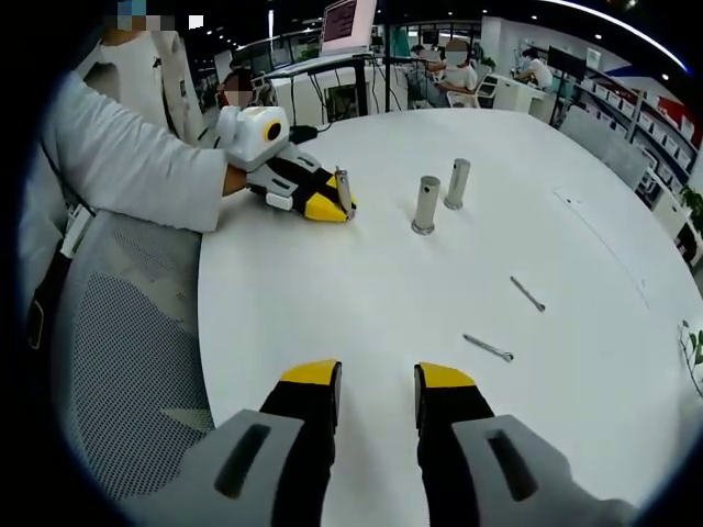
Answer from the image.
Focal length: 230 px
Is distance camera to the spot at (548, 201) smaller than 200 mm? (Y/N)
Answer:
N
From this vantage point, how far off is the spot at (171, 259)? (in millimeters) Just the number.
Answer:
220
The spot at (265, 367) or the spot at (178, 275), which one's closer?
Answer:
spot at (265, 367)
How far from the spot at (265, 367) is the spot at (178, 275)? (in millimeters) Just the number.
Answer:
179
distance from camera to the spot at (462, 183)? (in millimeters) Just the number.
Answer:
249
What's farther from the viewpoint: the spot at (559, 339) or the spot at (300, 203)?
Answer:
spot at (300, 203)
